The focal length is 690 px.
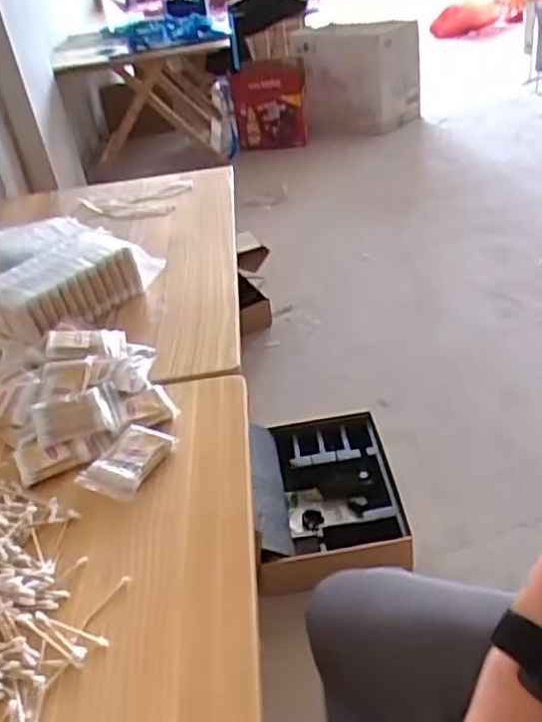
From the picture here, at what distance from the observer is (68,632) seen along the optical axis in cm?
56.1

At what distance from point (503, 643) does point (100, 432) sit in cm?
51.6

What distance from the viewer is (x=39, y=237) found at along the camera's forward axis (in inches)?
48.73

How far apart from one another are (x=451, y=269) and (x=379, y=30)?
1.147m

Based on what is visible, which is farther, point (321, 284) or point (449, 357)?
point (321, 284)

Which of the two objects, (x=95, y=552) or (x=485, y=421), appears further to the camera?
(x=485, y=421)

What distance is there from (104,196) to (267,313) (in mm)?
579

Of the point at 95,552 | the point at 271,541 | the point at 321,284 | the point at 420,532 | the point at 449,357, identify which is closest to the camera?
the point at 95,552

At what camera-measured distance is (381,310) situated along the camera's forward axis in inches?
76.35

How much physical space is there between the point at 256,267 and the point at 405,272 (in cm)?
43.0

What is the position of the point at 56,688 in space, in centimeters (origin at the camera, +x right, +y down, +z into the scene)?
(-16.4, 25.0, 52.4)

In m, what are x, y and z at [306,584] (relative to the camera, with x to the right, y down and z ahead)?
(0.059, 0.374, 1.150)

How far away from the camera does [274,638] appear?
3.691 ft

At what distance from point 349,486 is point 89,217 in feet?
2.322

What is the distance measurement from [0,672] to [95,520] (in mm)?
165

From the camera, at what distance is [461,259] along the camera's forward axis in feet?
6.513

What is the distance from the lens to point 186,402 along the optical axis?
805 mm

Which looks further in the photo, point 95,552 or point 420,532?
point 420,532

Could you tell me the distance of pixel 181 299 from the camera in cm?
110.7

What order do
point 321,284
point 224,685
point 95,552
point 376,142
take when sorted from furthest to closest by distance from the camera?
point 376,142, point 321,284, point 95,552, point 224,685

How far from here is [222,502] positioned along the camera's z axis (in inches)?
27.07

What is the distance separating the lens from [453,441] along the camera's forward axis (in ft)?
4.882

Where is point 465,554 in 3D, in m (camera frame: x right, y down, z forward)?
(0.350, 0.347, 1.230)
